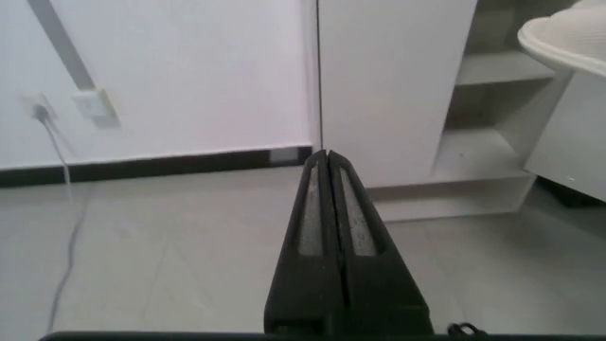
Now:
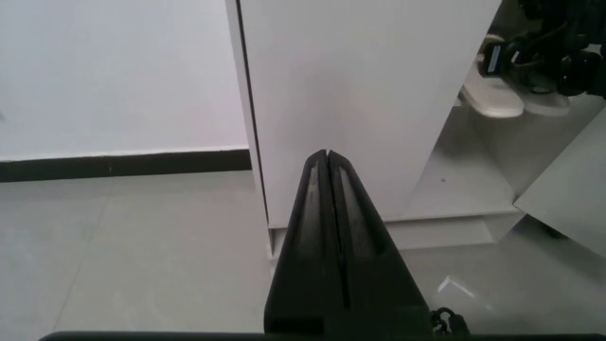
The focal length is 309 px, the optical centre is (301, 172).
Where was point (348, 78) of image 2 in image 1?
[383, 62]
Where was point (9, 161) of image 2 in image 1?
[116, 162]
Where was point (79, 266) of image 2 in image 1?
[171, 236]
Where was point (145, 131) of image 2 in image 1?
[220, 133]
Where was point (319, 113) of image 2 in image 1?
[365, 88]
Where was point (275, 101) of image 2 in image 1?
[337, 80]
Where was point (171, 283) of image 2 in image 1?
[245, 245]
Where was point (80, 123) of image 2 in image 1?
[173, 128]
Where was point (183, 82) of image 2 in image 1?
[253, 92]
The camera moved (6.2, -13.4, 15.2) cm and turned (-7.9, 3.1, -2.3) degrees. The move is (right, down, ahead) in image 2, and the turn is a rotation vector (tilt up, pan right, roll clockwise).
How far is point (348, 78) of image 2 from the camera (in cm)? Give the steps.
Same point in image 1: (383, 62)
Lens distortion: small
Corrected for the turn = (383, 62) rotated by (7.9, -3.1, 2.3) degrees = (375, 16)
Disparity in y = 16 - 78 = -62 px
Pixels from centre = 16 - 172 = -156 px
Depth = (focal length * move down - pixels from centre * move ahead) / disparity = (309 * (-13.4) - (-156) * 15.2) / (-62) = (-4140.6 - (-2371.2)) / (-62) = -1769.4 / (-62) = 28.5 cm
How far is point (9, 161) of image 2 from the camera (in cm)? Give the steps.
Same point in image 1: (116, 162)
Lens distortion: small
Corrected for the turn = (116, 162) rotated by (7.9, -3.1, 2.3) degrees = (91, 110)
Disparity in x = 91 - 9 = 82 px
Pixels from centre = 91 - 301 = -210 px
Depth = (focal length * move right - pixels from centre * move ahead) / disparity = (309 * 6.2 - (-210) * 15.2) / 82 = (1915.8 - (-3192)) / 82 = 5107.8 / 82 = 62.3 cm
